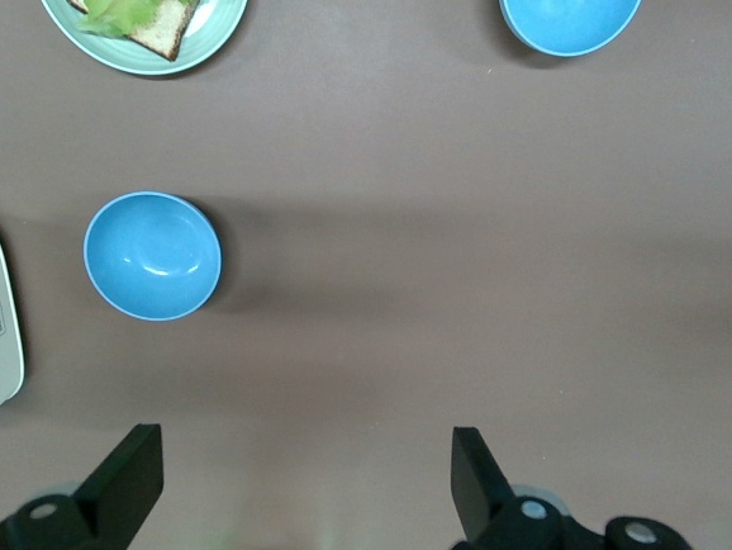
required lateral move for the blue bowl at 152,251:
Left.
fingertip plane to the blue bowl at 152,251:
38 cm.
